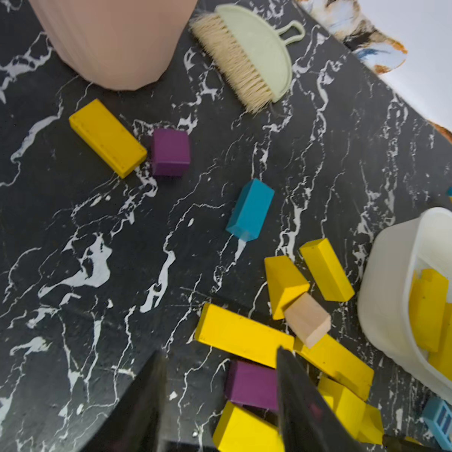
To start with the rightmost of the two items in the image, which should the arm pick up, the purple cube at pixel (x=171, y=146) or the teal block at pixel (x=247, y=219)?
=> The teal block.
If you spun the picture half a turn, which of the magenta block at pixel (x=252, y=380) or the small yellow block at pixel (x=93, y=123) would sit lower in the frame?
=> The small yellow block.
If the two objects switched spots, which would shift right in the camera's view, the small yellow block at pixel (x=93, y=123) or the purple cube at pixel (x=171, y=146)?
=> The small yellow block.
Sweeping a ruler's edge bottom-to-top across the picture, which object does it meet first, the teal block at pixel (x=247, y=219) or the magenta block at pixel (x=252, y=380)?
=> The magenta block.
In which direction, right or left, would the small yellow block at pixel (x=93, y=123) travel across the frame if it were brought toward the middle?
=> Right.
